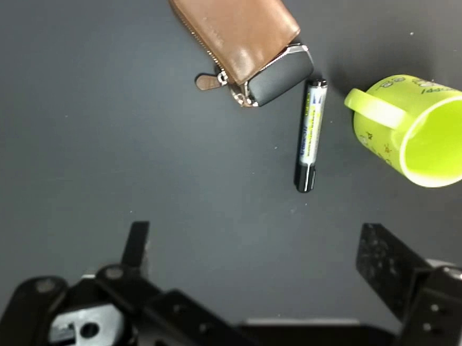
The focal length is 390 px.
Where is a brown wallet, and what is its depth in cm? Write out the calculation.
Pixel: (244, 30)
Edge pixels: (209, 54), (298, 25)
Size in the image = sqrt((298 - 209)^2 + (54 - 25)^2) = 94 px
Actual size: about 8.7 cm
Depth = focal length * actual size / size in the image = 390 * 8.7 / 94 = 36.1 cm
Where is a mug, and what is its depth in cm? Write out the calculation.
Pixel: (432, 143)
Edge pixels: (402, 173), (432, 82)
Size in the image = sqrt((432 - 402)^2 + (173 - 82)^2) = 96 px
Actual size: about 8.8 cm
Depth = focal length * actual size / size in the image = 390 * 8.8 / 96 = 35.8 cm
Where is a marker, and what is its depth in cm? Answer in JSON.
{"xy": [317, 86], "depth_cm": 39.0}
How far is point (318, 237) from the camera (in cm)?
49.9
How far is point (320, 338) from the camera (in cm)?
9.1
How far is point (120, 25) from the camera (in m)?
0.367
